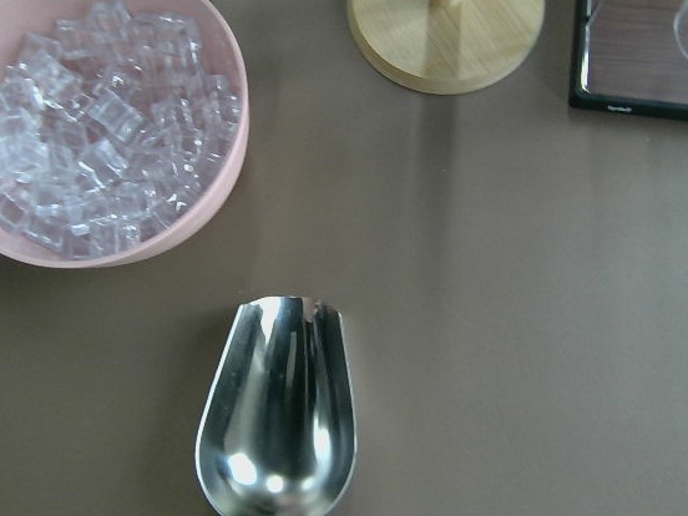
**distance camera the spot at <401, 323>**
403 mm.

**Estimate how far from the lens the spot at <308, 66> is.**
449 mm.

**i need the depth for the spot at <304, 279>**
414 mm.

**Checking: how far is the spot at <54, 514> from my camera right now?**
391 mm.

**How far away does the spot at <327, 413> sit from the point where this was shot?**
368 mm.

